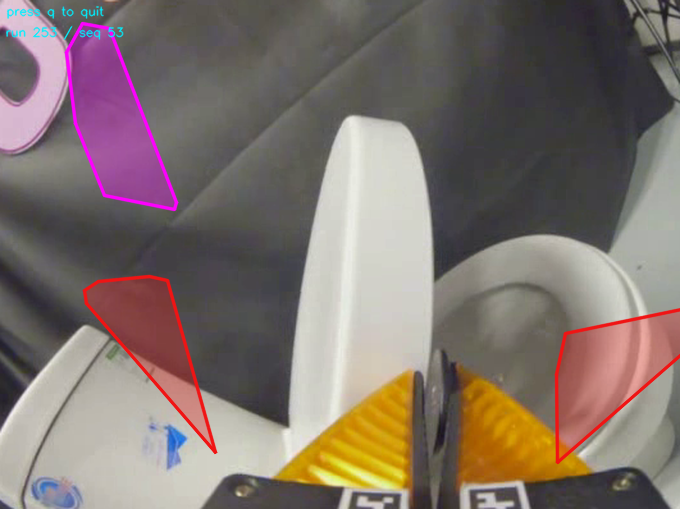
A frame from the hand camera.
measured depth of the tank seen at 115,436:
35.1cm
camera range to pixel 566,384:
27.2cm
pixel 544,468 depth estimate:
7.7cm
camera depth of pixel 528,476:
7.6cm
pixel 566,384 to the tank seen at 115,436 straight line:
42.8cm
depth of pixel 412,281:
14.4cm
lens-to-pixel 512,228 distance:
75.1cm
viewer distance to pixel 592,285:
29.7cm
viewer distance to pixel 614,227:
78.4cm
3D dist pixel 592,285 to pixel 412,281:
23.5cm
